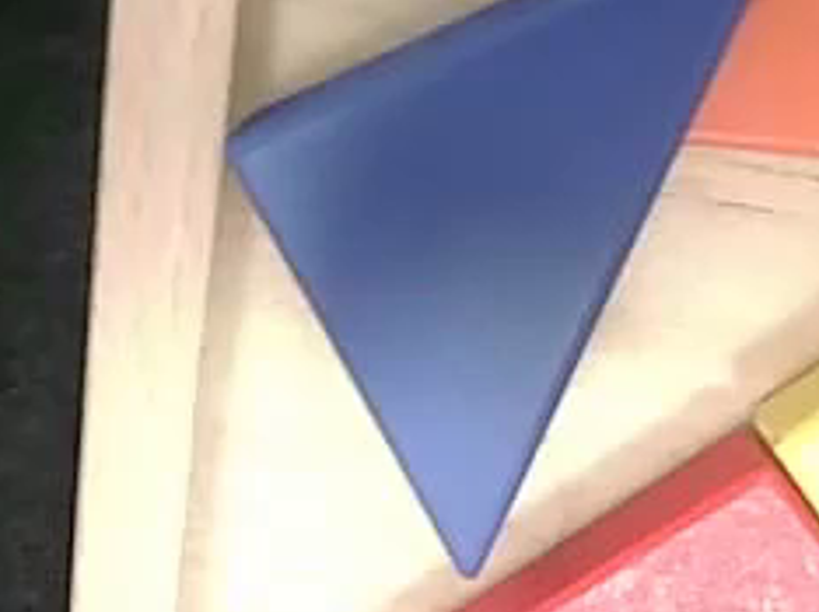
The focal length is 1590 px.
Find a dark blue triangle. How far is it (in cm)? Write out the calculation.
Position in the image: (449, 194)
Edge pixels: (328, 82), (639, 227)
Span in pixels = √((639 - 328)² + (227 - 82)²) = 343 px
True span ≈ 2.8 cm
Depth = focal length × true span / span in pixels = 1590 × 2.8 / 343 = 13.0 cm
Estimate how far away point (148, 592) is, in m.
0.15
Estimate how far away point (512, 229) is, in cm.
13.1
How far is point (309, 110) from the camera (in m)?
0.13
